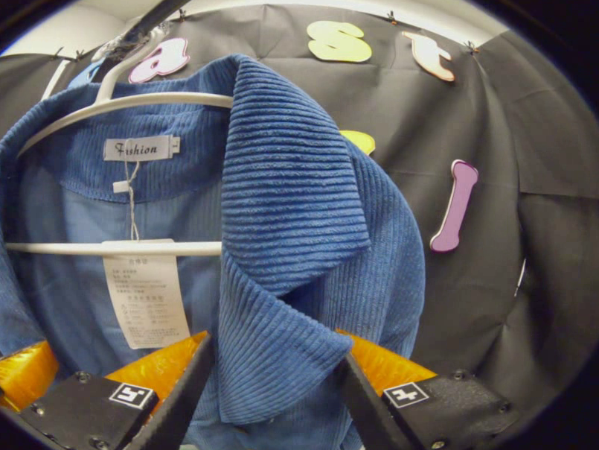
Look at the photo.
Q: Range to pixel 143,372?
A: About 71mm.
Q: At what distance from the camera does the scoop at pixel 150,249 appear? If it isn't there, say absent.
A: absent
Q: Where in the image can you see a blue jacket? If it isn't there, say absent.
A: 298,281
